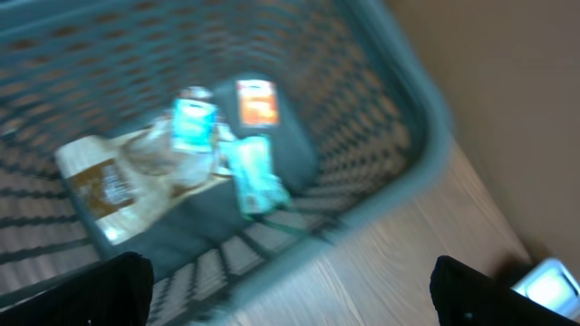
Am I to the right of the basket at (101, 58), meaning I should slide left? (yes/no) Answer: yes
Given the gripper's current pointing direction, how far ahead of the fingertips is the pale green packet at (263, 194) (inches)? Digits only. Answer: 12.5
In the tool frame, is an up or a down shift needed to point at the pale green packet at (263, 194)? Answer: down
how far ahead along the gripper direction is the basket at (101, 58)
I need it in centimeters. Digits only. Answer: 25.1
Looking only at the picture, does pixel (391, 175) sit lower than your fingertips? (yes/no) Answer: no
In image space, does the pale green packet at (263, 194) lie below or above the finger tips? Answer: above
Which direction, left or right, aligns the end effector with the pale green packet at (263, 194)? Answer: left
